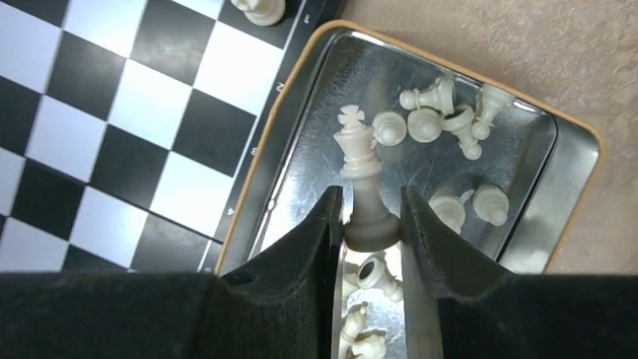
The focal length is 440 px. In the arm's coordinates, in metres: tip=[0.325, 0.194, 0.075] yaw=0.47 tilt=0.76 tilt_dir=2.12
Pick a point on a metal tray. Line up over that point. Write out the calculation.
Metal tray: pixel (358, 67)
Where the gripper would land: (372, 195)
Gap right in the picture ≈ -0.012 m
Gap up in the picture ≈ 0.045 m
Picture right, in the arm's axes = (cos(yaw), sin(yaw)) = (cos(0.47), sin(0.47)) = (0.892, 0.453)
Picture up, in the arm's axes = (-sin(yaw), cos(yaw)) = (-0.453, 0.892)
Move = gap right × picture right + gap up × picture up = -0.012 × (0.892, 0.453) + 0.045 × (-0.453, 0.892) = (-0.031, 0.035) m
New position = tip + move = (0.325, 0.194) + (-0.031, 0.035) = (0.294, 0.229) m
Distance to move = √((-0.031)² + 0.035²) = 0.047 m
Already lined up (within 0.02 m)? 0.047 ≥ 0.02, so no
